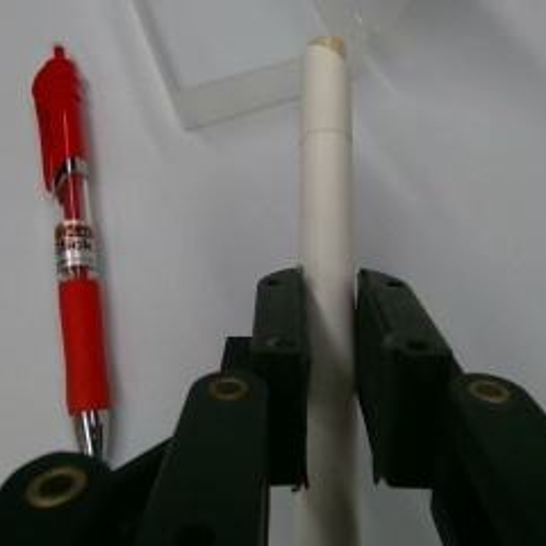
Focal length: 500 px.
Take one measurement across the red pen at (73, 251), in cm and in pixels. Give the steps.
True span ≈ 1.0 cm
Opposite edges: (57, 253), (93, 249)
Apparent span = √((93 − 57)² + (253 − 249)²) = 36 px
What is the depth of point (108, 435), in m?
0.139
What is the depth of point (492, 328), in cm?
15.4
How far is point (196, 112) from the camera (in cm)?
17.2
